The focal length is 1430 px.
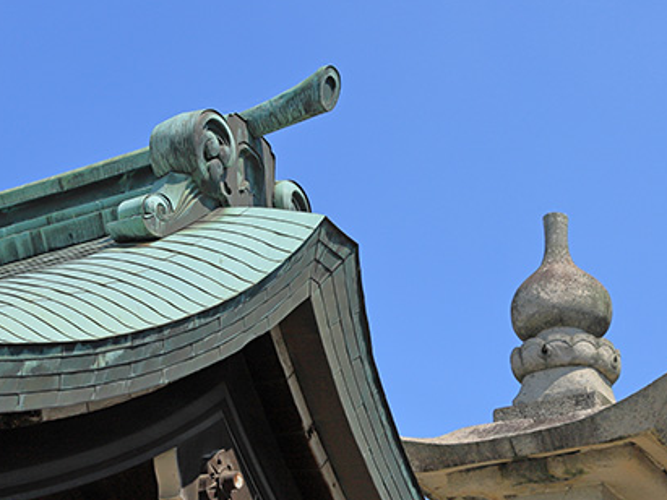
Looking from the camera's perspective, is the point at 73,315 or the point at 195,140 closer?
the point at 73,315

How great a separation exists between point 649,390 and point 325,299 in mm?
7928

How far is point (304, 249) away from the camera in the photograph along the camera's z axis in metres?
5.31

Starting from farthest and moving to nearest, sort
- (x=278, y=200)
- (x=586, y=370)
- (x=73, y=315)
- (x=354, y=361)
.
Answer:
(x=586, y=370)
(x=278, y=200)
(x=354, y=361)
(x=73, y=315)

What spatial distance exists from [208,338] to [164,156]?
1.80 m

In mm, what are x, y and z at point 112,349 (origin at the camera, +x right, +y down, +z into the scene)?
(-676, 306, 4352)

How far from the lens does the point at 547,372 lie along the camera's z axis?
14589 millimetres

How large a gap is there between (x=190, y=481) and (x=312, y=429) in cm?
70

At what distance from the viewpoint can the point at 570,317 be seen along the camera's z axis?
1483 cm

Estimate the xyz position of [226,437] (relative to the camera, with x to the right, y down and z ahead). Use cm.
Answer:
(-39, 69, 523)

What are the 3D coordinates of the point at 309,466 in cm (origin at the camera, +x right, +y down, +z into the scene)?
(-10, 86, 562)

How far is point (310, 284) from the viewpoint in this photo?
535cm

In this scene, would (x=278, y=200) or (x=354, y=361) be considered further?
(x=278, y=200)

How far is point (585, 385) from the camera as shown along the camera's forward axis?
14.1m

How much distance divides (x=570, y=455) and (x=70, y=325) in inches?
369

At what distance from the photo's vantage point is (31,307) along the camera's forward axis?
4793 mm

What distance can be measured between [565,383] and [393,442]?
8.69 meters

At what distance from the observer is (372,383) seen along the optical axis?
18.7 ft

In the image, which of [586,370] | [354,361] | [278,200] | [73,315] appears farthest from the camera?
[586,370]

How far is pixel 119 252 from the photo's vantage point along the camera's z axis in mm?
5823

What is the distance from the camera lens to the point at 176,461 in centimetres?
494

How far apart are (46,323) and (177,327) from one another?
17.0 inches
